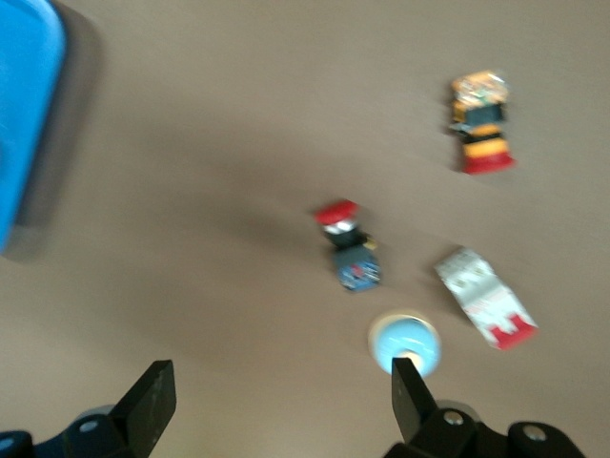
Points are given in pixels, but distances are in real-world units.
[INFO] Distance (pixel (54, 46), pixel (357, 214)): 11.6 inches
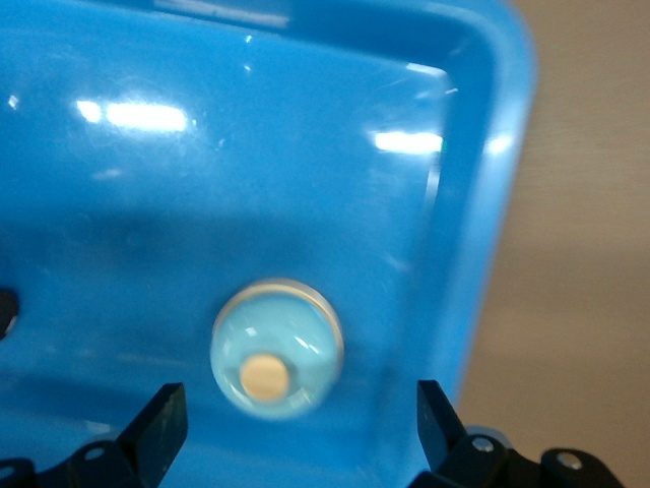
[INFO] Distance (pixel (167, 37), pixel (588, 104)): 8.1 inches
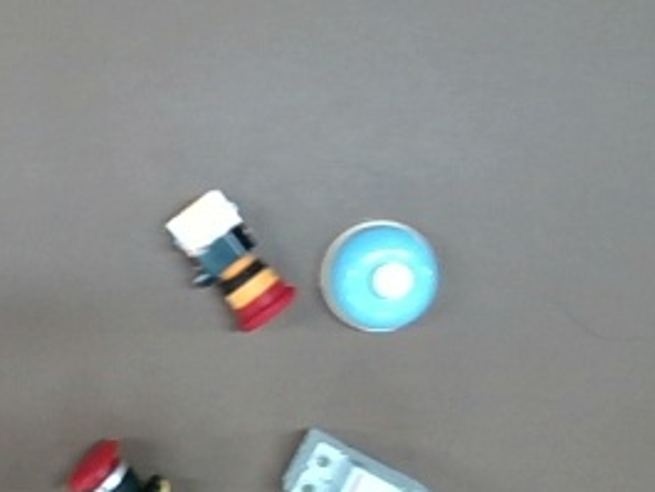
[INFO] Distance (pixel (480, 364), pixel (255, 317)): 5.6 inches
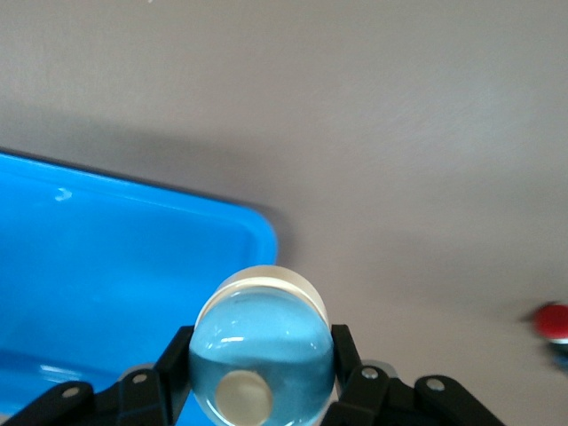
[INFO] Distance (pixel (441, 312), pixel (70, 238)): 14.5 inches
